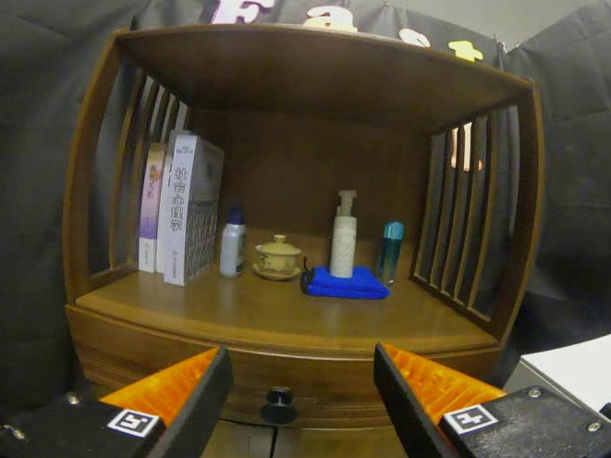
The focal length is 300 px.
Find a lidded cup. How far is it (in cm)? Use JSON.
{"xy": [276, 256], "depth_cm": 50.3}
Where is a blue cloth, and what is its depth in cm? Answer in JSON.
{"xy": [346, 284], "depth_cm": 47.5}
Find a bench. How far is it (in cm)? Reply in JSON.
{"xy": [272, 315], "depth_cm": 36.8}
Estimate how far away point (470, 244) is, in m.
0.448
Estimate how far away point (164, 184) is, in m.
0.429
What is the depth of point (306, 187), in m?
0.621
